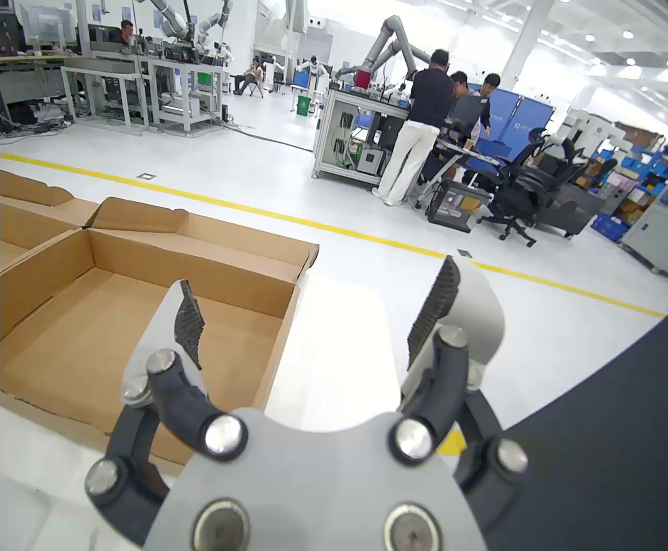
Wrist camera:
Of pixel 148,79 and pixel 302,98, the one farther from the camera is pixel 302,98.
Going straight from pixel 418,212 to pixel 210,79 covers 3.8 m.
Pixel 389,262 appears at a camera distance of 1.9 m.
